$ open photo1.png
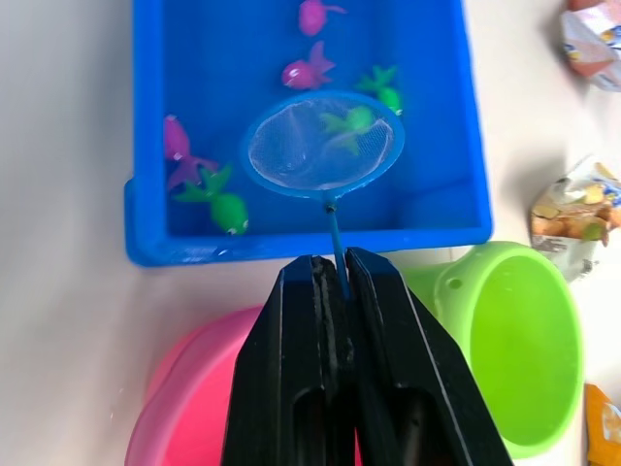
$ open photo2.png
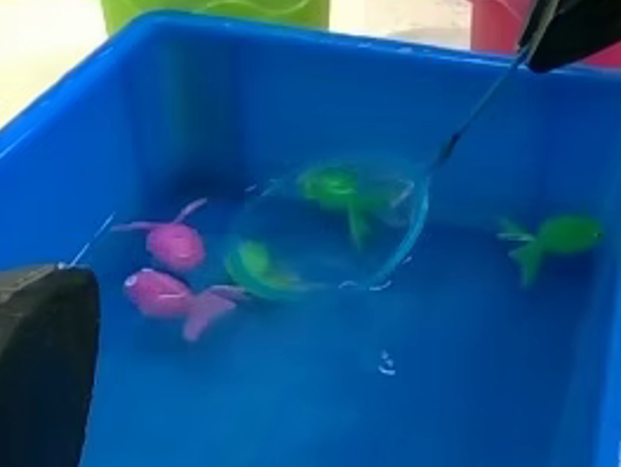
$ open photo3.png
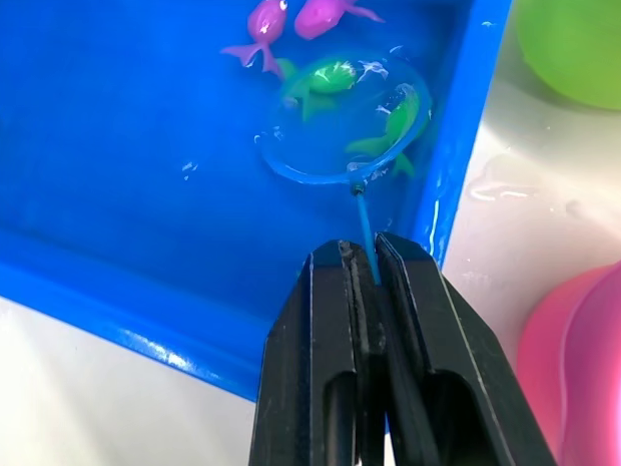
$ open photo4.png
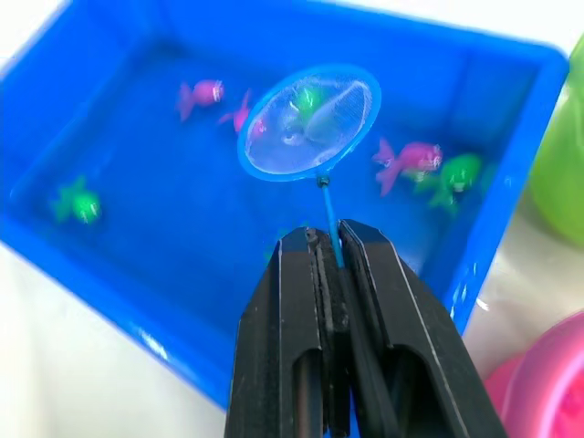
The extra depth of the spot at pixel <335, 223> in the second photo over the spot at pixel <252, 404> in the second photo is 0.077 meters.
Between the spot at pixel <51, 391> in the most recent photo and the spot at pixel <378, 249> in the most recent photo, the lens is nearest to the spot at pixel <378, 249> in the most recent photo.
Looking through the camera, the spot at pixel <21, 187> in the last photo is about 0.247 meters away.
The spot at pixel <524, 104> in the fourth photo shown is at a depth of 0.155 meters.
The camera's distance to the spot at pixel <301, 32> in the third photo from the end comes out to 0.341 meters.
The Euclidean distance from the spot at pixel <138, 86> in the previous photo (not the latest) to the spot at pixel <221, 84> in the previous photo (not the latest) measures 0.048 meters.
